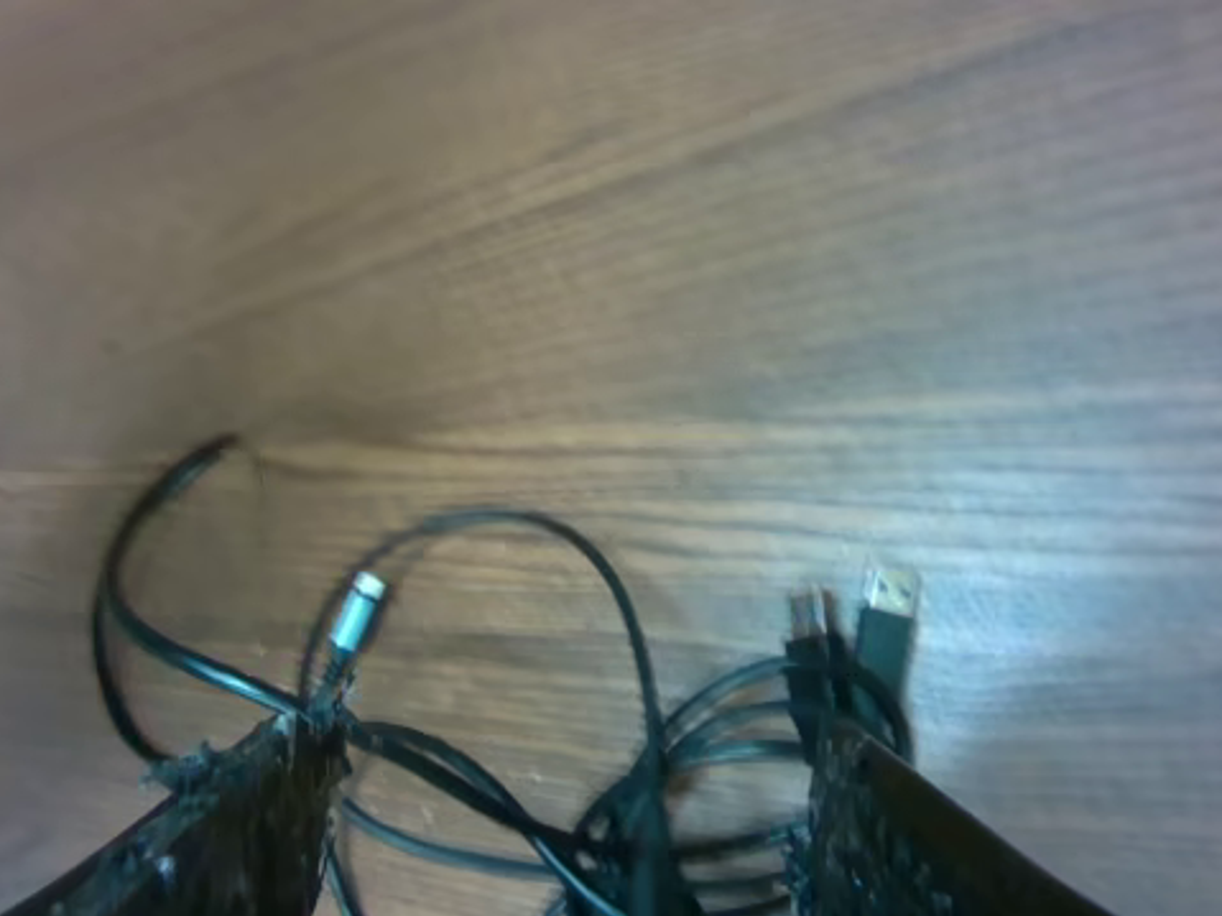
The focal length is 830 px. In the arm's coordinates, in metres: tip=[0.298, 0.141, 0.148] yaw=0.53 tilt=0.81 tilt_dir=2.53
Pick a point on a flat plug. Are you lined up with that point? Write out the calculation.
Flat plug: pixel (889, 613)
Going straight down, the gripper lands at: (802, 728)
Error right in the picture ≈ 0.026 m
Error up in the picture ≈ 0.031 m
Picture right, in the arm's axes = (cos(yaw), sin(yaw)) = (cos(0.53), sin(0.53)) = (0.863, 0.506)
Picture up, in the arm's axes = (-sin(yaw), cos(yaw)) = (-0.506, 0.863)
Move = error right × picture right + error up × picture up = 0.026 × (0.863, 0.506) + 0.031 × (-0.506, 0.863) = (0.007, 0.040) m
Target = tip + move = (0.298, 0.141) + (0.007, 0.040) = (0.305, 0.181) m
Distance to move = √(0.007² + 0.040²) = 0.041 m
Lined up (within 0.02 m)? 0.041 ≥ 0.02, so no
